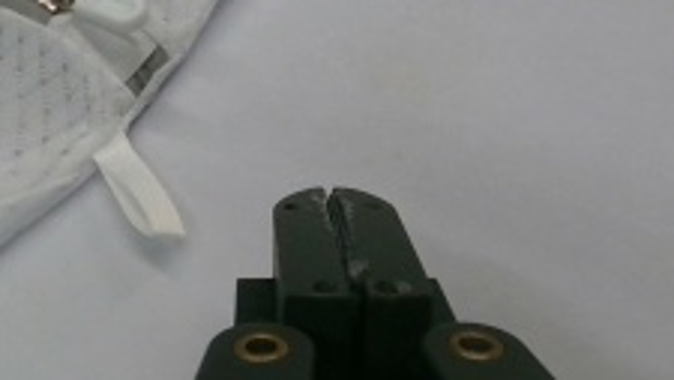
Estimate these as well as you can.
I need the actual distance from the spot at (558, 312) to the spot at (525, 201), not the on-screen one. In centimetres, please.
Answer:
2.8 cm
Find a metal zipper slider and give the pixel.
Answer:
(58, 1)
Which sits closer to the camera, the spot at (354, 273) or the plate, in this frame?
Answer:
I can't find the plate in this picture.
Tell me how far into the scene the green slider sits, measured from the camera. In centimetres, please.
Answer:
I can't find the green slider in this picture.
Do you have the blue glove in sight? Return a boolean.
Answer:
False
